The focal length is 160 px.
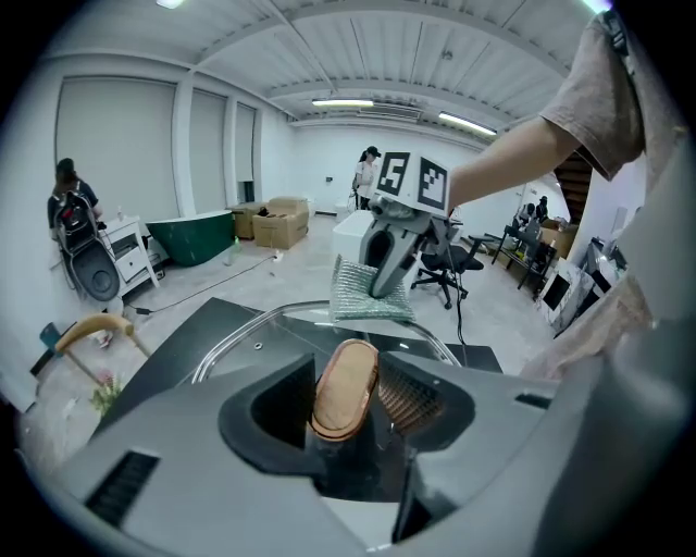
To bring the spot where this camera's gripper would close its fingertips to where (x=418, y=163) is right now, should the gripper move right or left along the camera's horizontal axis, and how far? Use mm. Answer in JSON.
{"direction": "right", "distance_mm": 68}

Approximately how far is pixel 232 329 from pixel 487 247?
5112 mm

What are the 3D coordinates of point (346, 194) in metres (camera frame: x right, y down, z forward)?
(0.007, -2.351, 4.423)

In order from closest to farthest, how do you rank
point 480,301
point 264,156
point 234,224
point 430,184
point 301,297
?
point 430,184
point 301,297
point 480,301
point 234,224
point 264,156

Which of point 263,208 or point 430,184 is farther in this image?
point 263,208

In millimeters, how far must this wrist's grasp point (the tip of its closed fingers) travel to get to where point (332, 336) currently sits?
115

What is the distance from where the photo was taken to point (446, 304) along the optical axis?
4.948ft

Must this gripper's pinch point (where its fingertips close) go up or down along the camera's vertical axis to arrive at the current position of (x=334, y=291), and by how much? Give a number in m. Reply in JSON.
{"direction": "up", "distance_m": 0.034}

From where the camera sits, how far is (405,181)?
0.163 meters

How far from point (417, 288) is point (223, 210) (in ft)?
10.077

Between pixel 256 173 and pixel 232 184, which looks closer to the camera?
pixel 232 184

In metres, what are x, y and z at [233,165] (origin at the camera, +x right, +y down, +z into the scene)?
(-2.084, -2.032, 2.326)

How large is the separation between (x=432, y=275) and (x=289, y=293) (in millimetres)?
1629

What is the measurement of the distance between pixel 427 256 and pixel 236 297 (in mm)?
1882

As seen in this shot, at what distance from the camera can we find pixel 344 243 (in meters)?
1.372

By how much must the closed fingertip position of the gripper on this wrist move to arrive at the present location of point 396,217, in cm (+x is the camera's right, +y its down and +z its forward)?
(5.8, -13.1, 9.4)

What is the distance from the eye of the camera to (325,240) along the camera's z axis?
2777mm

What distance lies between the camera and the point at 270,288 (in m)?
1.500

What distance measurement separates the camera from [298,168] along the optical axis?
4.211 metres

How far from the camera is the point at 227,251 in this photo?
2113mm

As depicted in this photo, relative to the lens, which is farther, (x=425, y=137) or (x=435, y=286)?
(x=425, y=137)

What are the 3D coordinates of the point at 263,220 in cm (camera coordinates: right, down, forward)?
(-118.4, -79.7, 214.2)

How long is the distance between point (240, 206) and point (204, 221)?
3.184ft

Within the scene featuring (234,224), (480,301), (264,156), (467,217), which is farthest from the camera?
(467,217)

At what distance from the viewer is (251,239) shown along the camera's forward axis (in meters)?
2.544

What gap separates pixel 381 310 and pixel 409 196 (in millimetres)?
144

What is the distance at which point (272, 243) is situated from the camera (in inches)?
90.63
